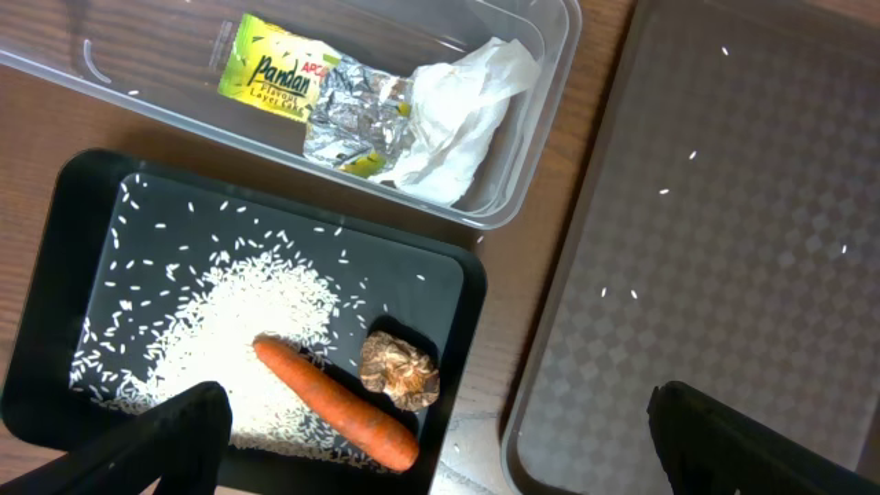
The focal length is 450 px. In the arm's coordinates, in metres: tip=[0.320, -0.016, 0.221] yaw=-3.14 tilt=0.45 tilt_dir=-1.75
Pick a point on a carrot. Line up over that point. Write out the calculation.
Carrot: at (362, 424)
Where the gripper would land: (413, 289)
Gap right in the picture ~ -0.034 m
Gap up in the picture ~ -0.089 m
Picture right, in the arm's axes = (cos(yaw), sin(yaw)) = (cos(-3.14), sin(-3.14)) = (-1.000, -0.002)
Picture up, in the arm's axes = (-sin(yaw), cos(yaw)) = (0.002, -1.000)
Move = gap right * picture right + gap up * picture up = -0.034 * (-1.000, -0.002) + (-0.089) * (0.002, -1.000) = (0.034, 0.089) m
Goal = tip + move = (0.320, -0.016) + (0.034, 0.089) = (0.354, 0.073) m
Length of the move = sqrt(0.034**2 + 0.089**2) = 0.095 m
Lined up before moving (within 0.02 m)? 0.095 >= 0.02, so no
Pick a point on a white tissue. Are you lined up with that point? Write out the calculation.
White tissue: at (462, 90)
Where the gripper would land: (413, 289)
Gap right in the picture ~ 0.028 m
Gap up in the picture ~ 0.131 m
Picture right, in the arm's axes = (cos(yaw), sin(yaw)) = (cos(-3.14), sin(-3.14)) = (-1.000, -0.002)
Picture up, in the arm's axes = (-sin(yaw), cos(yaw)) = (0.002, -1.000)
Move = gap right * picture right + gap up * picture up = 0.028 * (-1.000, -0.002) + 0.131 * (0.002, -1.000) = (-0.028, -0.131) m
Goal = tip + move = (0.320, -0.016) + (-0.028, -0.131) = (0.292, -0.147) m
Length of the move = sqrt((-0.028)**2 + (-0.131)**2) = 0.134 m
Lined up (within 0.02 m)? 0.134 >= 0.02, so no
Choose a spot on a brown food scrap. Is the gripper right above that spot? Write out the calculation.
Brown food scrap: at (399, 370)
Where the gripper would land: (413, 289)
Gap right in the picture ~ -0.010 m
Gap up in the picture ~ -0.054 m
Picture right, in the arm's axes = (cos(yaw), sin(yaw)) = (cos(-3.14), sin(-3.14)) = (-1.000, -0.002)
Picture up, in the arm's axes = (-sin(yaw), cos(yaw)) = (0.002, -1.000)
Move = gap right * picture right + gap up * picture up = -0.010 * (-1.000, -0.002) + (-0.054) * (0.002, -1.000) = (0.010, 0.054) m
Goal = tip + move = (0.320, -0.016) + (0.010, 0.054) = (0.330, 0.038) m
Length of the move = sqrt(0.010**2 + 0.054**2) = 0.055 m
Lined up (within 0.02 m)? 0.055 >= 0.02, so no
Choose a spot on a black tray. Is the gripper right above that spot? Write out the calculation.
Black tray: at (52, 418)
Where the gripper would land: (413, 289)
Gap right in the picture ~ -0.238 m
Gap up in the picture ~ -0.086 m
Picture right, in the arm's axes = (cos(yaw), sin(yaw)) = (cos(-3.14), sin(-3.14)) = (-1.000, -0.002)
Picture up, in the arm's axes = (-sin(yaw), cos(yaw)) = (0.002, -1.000)
Move = gap right * picture right + gap up * picture up = -0.238 * (-1.000, -0.002) + (-0.086) * (0.002, -1.000) = (0.238, 0.086) m
Goal = tip + move = (0.320, -0.016) + (0.238, 0.086) = (0.558, 0.070) m
Length of the move = sqrt(0.238**2 + 0.086**2) = 0.253 m
Lined up (within 0.02 m)? 0.253 >= 0.02, so no
